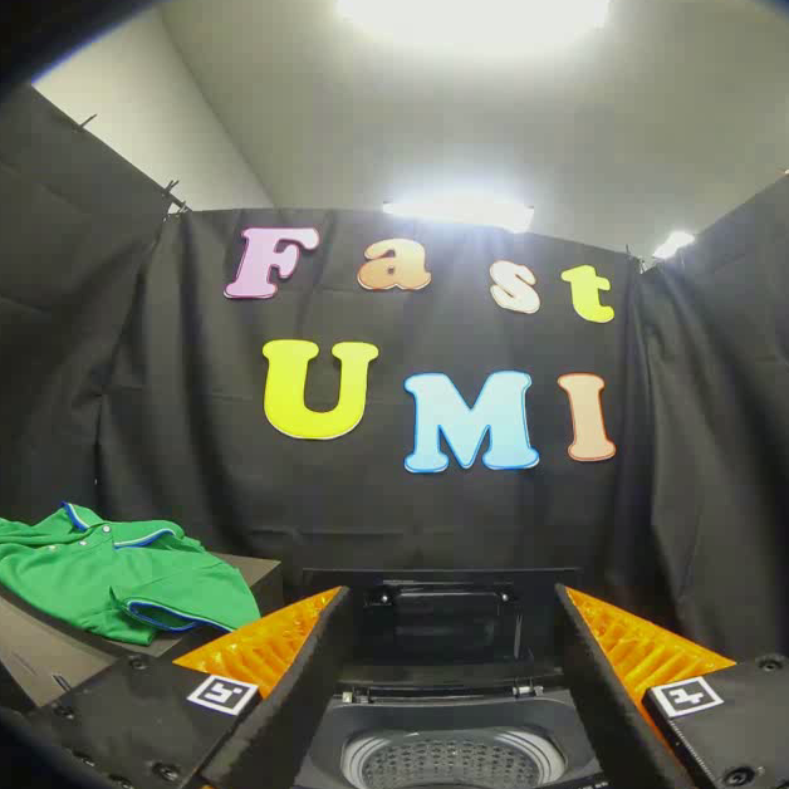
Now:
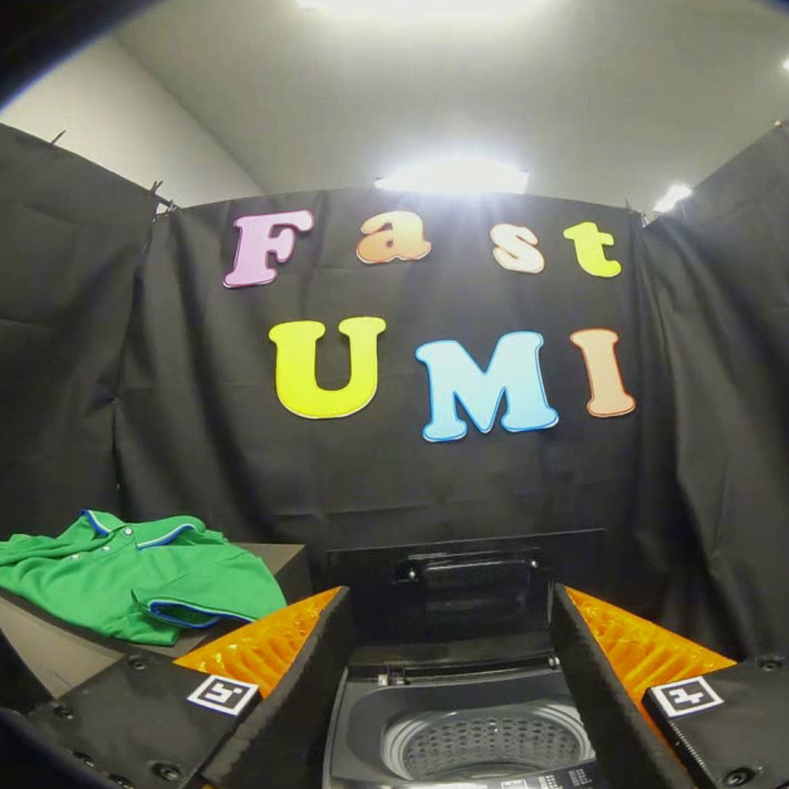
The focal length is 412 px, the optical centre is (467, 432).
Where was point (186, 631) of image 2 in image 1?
[162, 633]
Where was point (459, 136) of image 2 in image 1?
[472, 168]
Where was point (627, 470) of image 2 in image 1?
[602, 513]
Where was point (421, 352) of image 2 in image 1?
[410, 383]
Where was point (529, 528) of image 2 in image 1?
[500, 563]
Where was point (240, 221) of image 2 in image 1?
[248, 232]
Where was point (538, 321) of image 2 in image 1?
[528, 361]
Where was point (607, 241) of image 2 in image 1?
[603, 286]
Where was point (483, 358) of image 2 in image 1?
[470, 394]
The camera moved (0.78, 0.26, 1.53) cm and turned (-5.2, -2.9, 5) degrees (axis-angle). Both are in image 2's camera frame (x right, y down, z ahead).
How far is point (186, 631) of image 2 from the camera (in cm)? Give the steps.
Same point in image 1: (162, 633)
Lens distortion: too large to triangulate
Depth ≈ 21.7 cm
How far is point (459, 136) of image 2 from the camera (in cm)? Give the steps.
Same point in image 1: (472, 168)
Lens distortion: too large to triangulate
Depth ≈ 203.4 cm
